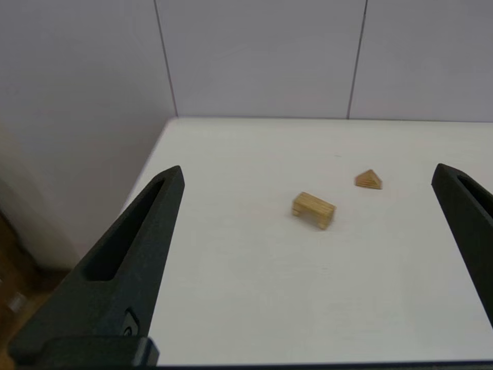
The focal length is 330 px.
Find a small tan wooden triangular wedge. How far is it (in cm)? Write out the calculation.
Position in the image: (370, 179)
Edge pixels: (355, 177), (380, 180)
Apparent size = √((380 − 355)² + (180 − 177)²) = 25 px
True size ≈ 4.4 cm
Distance from the camera = focal length × true size ÷ apparent size = 330 × 4.4 ÷ 25 = 58.1 cm
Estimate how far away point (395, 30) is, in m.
0.642
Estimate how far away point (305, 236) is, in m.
0.497
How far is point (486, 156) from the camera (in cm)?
68.2
